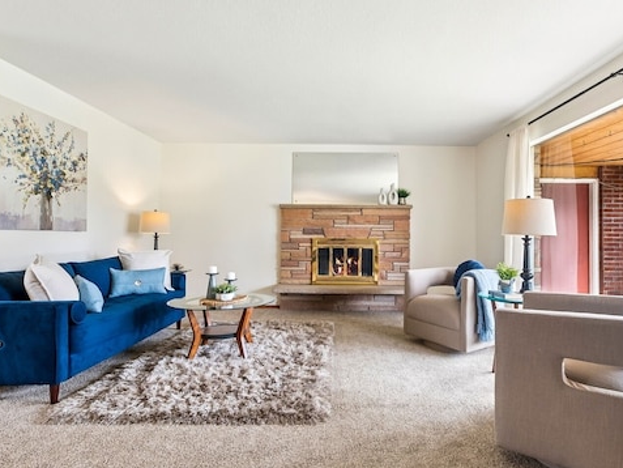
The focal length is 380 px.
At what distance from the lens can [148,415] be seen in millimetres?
2323

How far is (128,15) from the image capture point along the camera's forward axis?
2415mm

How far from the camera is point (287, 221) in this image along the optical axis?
5.69m

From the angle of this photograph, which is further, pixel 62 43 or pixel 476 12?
pixel 62 43

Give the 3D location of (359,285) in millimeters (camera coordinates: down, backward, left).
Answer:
(747, -5494, -721)

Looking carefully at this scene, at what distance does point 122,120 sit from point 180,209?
4.93ft

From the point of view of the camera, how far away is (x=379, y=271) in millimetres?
5586

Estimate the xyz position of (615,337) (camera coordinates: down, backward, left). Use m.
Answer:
(0.43, -1.48, -1.26)

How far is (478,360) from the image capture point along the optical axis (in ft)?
10.5

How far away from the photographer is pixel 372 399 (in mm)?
2472

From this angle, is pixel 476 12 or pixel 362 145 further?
pixel 362 145

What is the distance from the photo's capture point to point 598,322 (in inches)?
59.5

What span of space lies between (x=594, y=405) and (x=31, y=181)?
4.29 metres

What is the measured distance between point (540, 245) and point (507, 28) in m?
2.44

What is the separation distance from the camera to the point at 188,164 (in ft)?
19.2

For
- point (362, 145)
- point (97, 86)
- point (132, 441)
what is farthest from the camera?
point (362, 145)

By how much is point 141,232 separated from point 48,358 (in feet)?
8.86

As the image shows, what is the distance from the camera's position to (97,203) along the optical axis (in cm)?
447

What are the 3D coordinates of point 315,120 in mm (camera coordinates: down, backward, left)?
(-1354, -4540, -64)

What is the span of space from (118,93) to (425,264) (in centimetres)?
442

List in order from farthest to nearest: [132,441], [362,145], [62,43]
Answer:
[362,145] → [62,43] → [132,441]

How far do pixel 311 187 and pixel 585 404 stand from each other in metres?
4.54

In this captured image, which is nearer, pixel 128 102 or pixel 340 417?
pixel 340 417
